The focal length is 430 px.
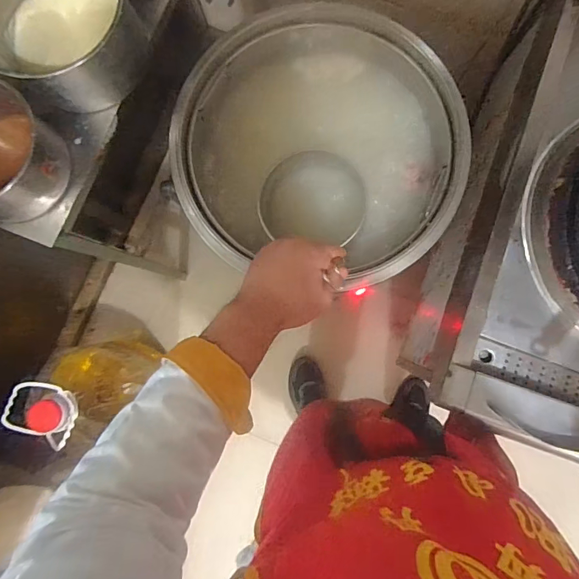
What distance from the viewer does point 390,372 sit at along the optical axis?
58.37 inches

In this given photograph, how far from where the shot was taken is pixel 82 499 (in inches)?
14.53

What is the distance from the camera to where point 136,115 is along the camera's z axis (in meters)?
1.399

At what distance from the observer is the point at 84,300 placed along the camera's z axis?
1.522m

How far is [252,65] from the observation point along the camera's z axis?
76.1 centimetres

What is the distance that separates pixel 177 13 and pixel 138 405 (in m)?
1.266

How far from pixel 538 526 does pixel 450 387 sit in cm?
32.4

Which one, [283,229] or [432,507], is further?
[283,229]

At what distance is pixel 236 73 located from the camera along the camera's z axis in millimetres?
753

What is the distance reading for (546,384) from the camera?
28.13 inches

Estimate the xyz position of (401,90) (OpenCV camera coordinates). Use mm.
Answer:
(215, -382, 796)

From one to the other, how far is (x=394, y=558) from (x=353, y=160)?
669 millimetres

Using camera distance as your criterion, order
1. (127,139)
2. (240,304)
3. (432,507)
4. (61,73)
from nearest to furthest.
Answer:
1. (432,507)
2. (240,304)
3. (61,73)
4. (127,139)

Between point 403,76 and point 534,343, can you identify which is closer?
point 534,343

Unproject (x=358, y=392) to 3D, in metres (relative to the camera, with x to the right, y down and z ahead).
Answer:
(0.240, 0.346, 1.500)

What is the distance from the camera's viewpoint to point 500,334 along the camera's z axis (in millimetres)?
717

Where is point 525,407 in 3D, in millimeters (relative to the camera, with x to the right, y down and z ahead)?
(367, 181, 671)

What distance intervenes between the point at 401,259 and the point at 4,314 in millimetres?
1209

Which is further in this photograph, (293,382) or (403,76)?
(293,382)

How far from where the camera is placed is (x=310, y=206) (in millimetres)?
774

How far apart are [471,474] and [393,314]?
1078mm

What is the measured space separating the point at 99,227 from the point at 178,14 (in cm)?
71.9

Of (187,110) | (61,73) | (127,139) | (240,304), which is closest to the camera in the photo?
(240,304)
